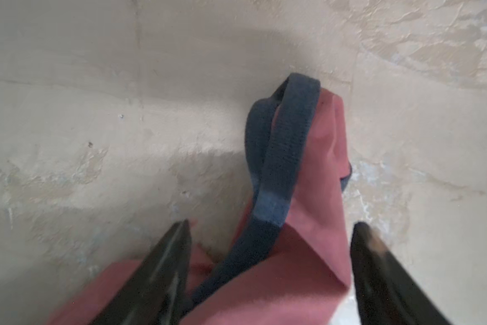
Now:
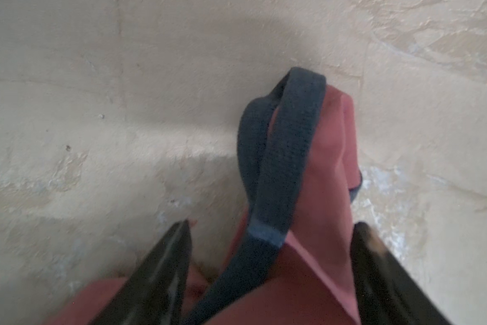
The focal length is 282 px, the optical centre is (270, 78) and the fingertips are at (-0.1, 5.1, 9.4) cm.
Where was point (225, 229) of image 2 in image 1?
[231, 217]
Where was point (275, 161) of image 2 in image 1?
[278, 149]
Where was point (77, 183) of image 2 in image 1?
[97, 176]
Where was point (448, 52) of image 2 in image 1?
[426, 61]
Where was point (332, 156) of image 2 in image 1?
[325, 145]
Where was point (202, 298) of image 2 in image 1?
[210, 276]
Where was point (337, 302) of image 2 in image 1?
[330, 270]
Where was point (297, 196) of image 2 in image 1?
[295, 179]
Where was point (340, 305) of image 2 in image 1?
[332, 272]
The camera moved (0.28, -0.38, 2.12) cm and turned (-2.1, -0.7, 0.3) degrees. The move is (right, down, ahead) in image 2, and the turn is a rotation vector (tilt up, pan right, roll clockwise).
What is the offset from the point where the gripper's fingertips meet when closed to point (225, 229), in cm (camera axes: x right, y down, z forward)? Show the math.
In image 1: (231, 217)
Lens distortion: small
Without the rotation = (231, 217) rotated by (2.1, 0.7, -0.3) degrees = (236, 204)
Parallax in y = 204 − 229 = -25 px
Pixels from centre = 204 − 78 = 126 px
Depth = (focal length × move down − pixels from centre × move ahead) / parallax = (282 × (-0.38) − 126 × 2.12) / (-25) = (-107.16 − 267.12) / (-25) = -374.28 / (-25) = 15.0 cm
Right of the camera ≈ -2.4 cm
Down from the camera ≈ 7.5 cm
Offset = (right, down, depth) − fingertips = (-2.4, 7.5, 15.0) − (-0.1, 5.1, 9.4) = (-2.3, 2.4, 5.6) cm
If I closed now, would that point be between the fingertips? no
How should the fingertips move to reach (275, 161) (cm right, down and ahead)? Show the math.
In image 1: (278, 149)
Lens distortion: small
Without the rotation = (278, 149) rotated by (2.1, 0.7, -0.3) degrees = (282, 138)
Parallax in y = 138 − 161 = -23 px
Pixels from centre = 138 − 78 = 60 px
Depth = (focal length × move down − pixels from centre × move ahead) / parallax = (282 × (-0.38) − 60 × 2.12) / (-23) = (-107.16 − 127.2) / (-23) = -234.36 / (-23) = 10.2 cm
Right of the camera ≈ 0.2 cm
Down from the camera ≈ 2.8 cm
Offset = (right, down, depth) − fingertips = (0.2, 2.8, 10.2) − (-0.1, 5.1, 9.4) = (0.3, -2.3, 0.8) cm
If I closed now, would that point be between the fingertips? no
